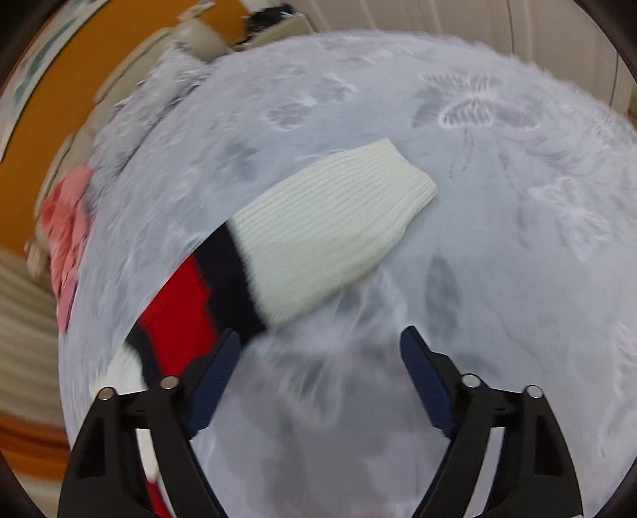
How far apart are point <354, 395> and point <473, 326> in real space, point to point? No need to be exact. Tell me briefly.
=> approx 81 mm
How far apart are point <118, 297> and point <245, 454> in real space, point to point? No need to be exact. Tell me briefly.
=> approx 372 mm
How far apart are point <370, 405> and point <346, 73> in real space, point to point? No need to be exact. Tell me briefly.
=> approx 393 mm
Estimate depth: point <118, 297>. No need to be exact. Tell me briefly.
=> The depth is 336 mm.
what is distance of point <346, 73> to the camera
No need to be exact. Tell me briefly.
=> 278 mm from the camera.
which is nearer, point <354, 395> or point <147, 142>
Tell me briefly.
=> Looks like point <354, 395>.
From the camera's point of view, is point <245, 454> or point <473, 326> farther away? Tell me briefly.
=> Point <245, 454>, it's more distant.
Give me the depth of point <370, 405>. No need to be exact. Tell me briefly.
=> It's about 129 mm away.
